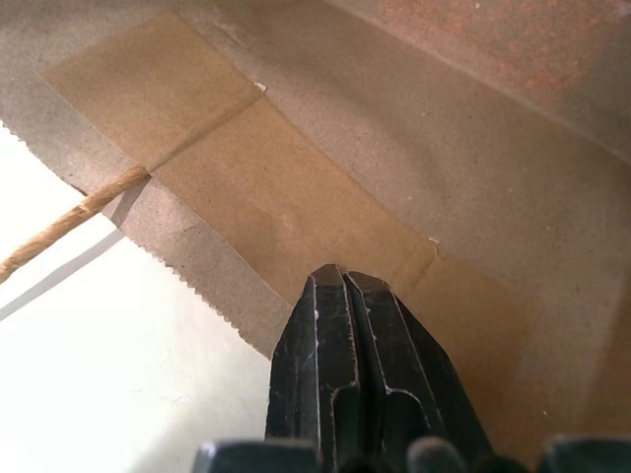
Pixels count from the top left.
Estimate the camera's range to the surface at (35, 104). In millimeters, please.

121 mm

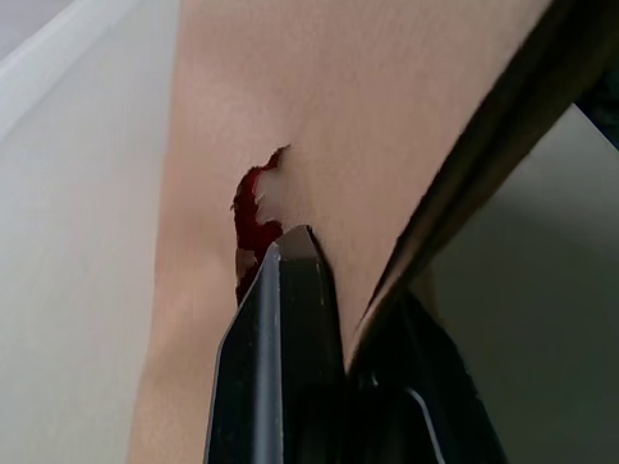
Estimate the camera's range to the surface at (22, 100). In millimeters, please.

290 mm

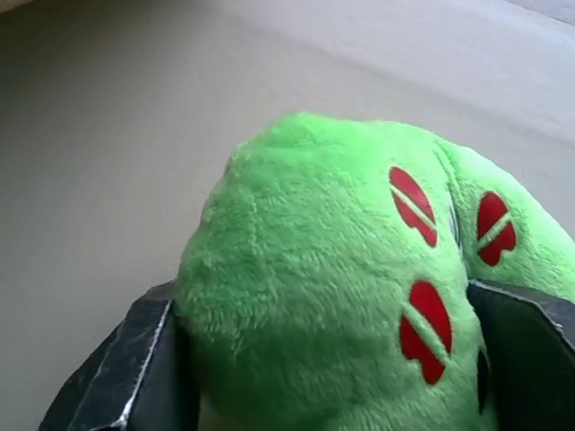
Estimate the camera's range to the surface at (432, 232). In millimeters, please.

84 mm

